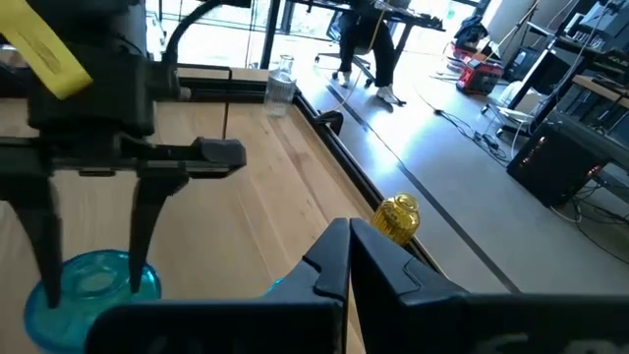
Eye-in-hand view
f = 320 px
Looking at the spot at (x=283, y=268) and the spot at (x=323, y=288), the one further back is the spot at (x=283, y=268).
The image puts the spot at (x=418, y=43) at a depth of 443.6 centimeters.
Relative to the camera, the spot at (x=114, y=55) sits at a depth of 15.1 centimeters.
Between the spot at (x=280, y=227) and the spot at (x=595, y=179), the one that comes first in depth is the spot at (x=280, y=227).
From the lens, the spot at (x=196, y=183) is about 43.0 centimeters away.
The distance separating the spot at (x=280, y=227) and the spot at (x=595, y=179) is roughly 356.2 centimeters.
